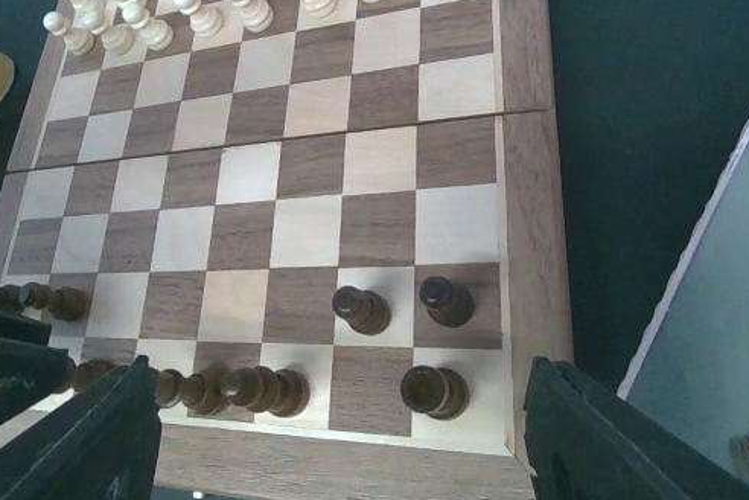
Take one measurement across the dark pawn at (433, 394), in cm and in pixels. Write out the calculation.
True size ≈ 1.4 cm
Edges: (432, 416), (436, 369)
Size in pixels = sqrt((436 - 432)^2 + (416 - 369)^2) = 47 px
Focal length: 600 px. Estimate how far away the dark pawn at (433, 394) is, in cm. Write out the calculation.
Distance = focal length * true size / size in pixels = 600 * 1.4 / 47 = 17.9 cm
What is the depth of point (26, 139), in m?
0.337
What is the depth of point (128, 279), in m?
0.271
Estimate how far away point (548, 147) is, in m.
0.217
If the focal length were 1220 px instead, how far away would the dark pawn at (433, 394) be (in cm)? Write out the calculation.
Distance = focal length * true size / size in pixels = 1220 * 1.4 / 47 = 36.3 cm
